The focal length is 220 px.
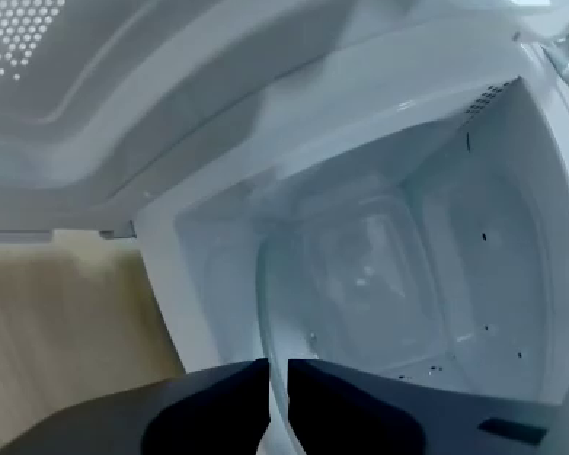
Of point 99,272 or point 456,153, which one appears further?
point 456,153

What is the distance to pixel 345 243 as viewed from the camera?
1.120ft

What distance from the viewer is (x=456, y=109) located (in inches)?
3.28

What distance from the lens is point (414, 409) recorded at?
46mm

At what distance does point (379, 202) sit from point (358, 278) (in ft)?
0.400

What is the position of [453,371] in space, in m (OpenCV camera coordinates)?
(0.256, 0.205, 0.241)

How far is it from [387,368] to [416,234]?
228mm

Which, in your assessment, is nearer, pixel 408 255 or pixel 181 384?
pixel 181 384

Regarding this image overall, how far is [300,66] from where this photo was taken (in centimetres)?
5.0

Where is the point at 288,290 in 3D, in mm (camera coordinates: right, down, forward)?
(5, 63, 215)

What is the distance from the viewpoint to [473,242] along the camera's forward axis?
0.195 meters

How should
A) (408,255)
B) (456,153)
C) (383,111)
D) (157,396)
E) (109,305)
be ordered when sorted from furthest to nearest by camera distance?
(408,255) > (456,153) > (109,305) > (383,111) > (157,396)

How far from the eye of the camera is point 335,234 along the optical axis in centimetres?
34.4

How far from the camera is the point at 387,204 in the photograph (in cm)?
31.7

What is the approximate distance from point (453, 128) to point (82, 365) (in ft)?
0.797

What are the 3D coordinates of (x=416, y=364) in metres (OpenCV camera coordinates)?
(0.224, 0.219, 0.293)

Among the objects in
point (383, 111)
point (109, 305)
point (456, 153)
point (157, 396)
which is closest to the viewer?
point (157, 396)

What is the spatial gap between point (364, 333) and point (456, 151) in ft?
0.981

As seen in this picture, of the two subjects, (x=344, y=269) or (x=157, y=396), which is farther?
(x=344, y=269)

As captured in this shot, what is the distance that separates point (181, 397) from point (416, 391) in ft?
0.257

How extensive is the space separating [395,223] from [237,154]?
0.302m

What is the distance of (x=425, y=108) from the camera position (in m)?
0.078

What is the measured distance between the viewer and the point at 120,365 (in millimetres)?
85
